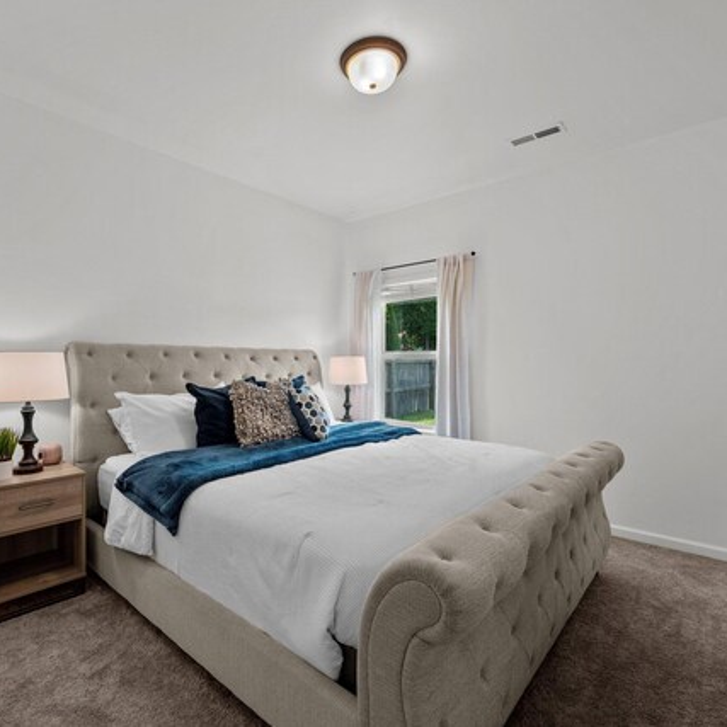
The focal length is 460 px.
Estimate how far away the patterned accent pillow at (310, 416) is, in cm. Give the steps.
Opposite edges: (296, 387), (320, 441)
Actual size ≈ 36.5 cm
Apparent size = √((320 − 296)² + (441 − 387)²) = 59 px
Depth = focal length × actual size ÷ apparent size = 460 × 36.5 ÷ 59 = 284.6 cm
